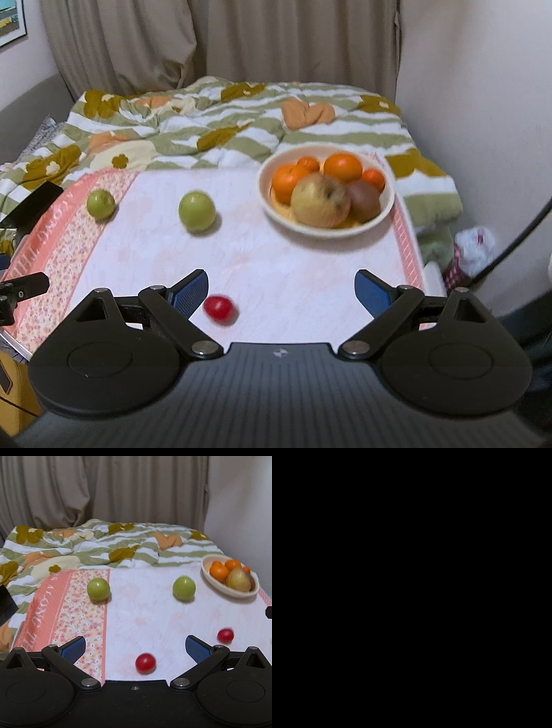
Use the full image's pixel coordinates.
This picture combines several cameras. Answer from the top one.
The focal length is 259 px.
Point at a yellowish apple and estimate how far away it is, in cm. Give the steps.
Pixel: (321, 205)
Edges: (292, 194), (350, 208)
Apparent size = √((350 - 292)² + (208 - 194)²) = 60 px
Physical size ≈ 7.2 cm
Distance from the camera = focal length × physical size / apparent size = 259 × 7.2 / 60 = 31.1 cm
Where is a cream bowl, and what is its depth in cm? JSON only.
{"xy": [265, 203], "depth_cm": 34.2}
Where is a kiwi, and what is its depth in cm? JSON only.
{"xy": [366, 201], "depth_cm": 32.2}
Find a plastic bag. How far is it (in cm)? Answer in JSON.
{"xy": [476, 248], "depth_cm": 59.5}
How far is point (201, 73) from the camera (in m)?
1.31
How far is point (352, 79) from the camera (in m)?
1.35
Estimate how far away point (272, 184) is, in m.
0.37
